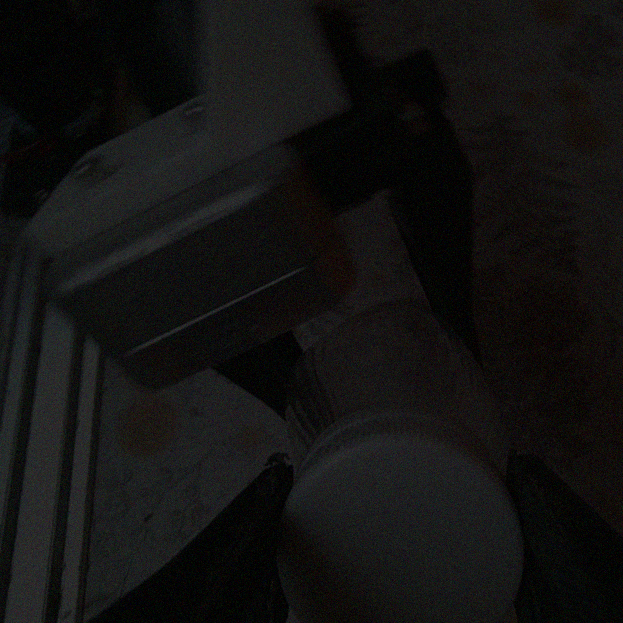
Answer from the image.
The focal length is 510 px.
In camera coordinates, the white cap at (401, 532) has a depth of 8 cm.
